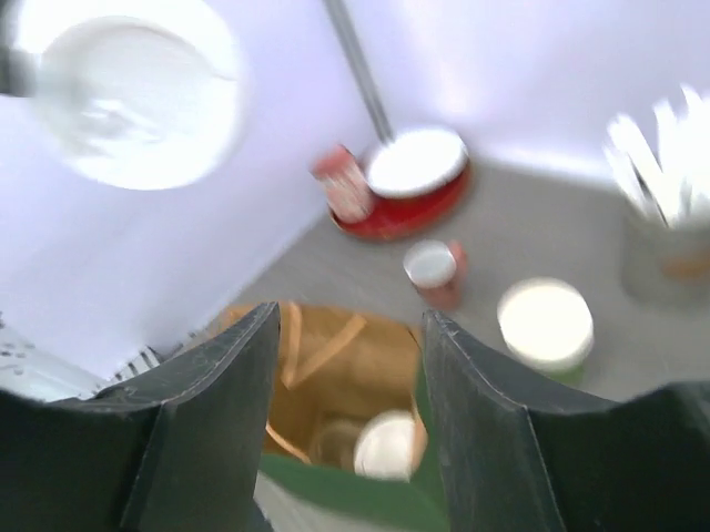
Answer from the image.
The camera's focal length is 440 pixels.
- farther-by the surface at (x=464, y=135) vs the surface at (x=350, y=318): 530 millimeters
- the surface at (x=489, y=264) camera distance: 680 millimeters
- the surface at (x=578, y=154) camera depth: 741 millimeters
